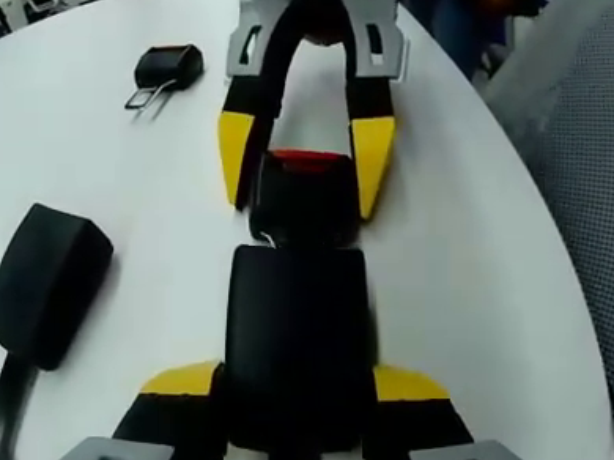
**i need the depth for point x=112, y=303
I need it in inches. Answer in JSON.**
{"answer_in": 5.3}

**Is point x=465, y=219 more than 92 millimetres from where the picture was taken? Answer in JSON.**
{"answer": true}

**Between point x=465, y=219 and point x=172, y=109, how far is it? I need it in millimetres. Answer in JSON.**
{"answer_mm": 213}

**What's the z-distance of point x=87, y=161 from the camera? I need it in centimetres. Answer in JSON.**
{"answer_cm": 18.9}

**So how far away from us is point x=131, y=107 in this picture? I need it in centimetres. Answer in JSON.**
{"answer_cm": 21.4}

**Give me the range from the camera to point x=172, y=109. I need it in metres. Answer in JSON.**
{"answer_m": 0.223}

